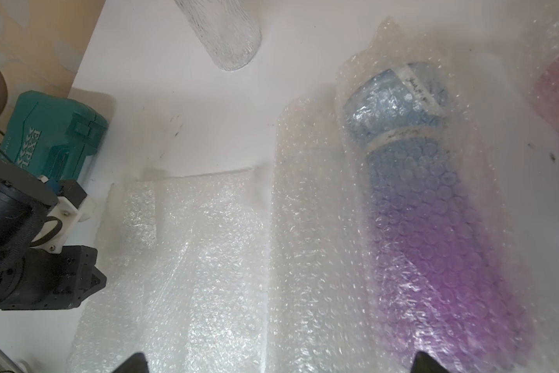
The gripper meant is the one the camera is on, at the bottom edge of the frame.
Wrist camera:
**Question:** Approach-axis distance from fingertips to the bubble wrap @ (x=179, y=306), please.
**Answer:** 20.1 centimetres

**Question:** Left or right of the claw is the bubble wrap @ (x=179, y=306)?
**Answer:** left

